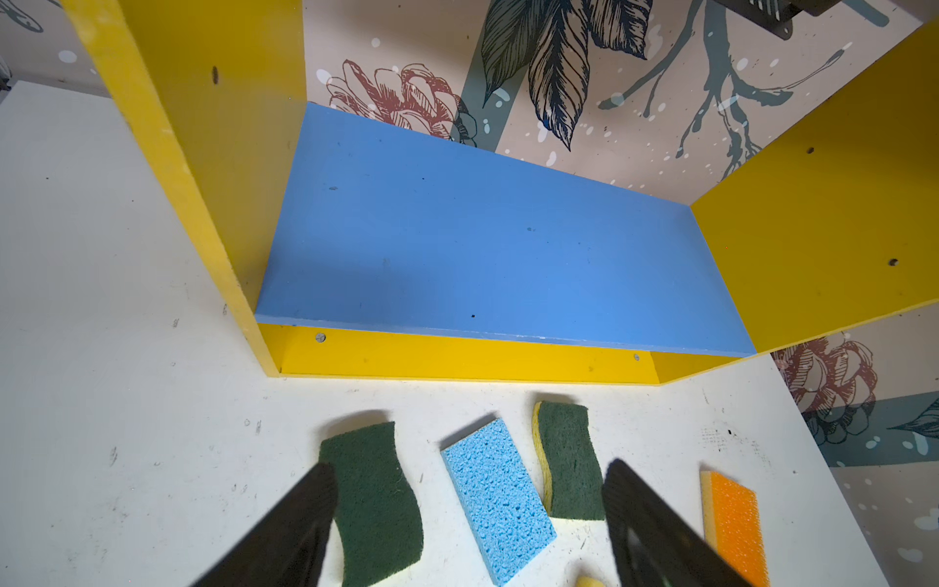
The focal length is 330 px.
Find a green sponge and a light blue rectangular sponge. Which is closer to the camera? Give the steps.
Green sponge: pixel (559, 420), depth ≈ 38.3 cm
Light blue rectangular sponge: pixel (513, 530), depth ≈ 32.3 cm
Depths: 32.3 < 38.3
Answer: light blue rectangular sponge
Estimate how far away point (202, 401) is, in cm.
29.6
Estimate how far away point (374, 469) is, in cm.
29.8
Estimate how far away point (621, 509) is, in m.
0.085
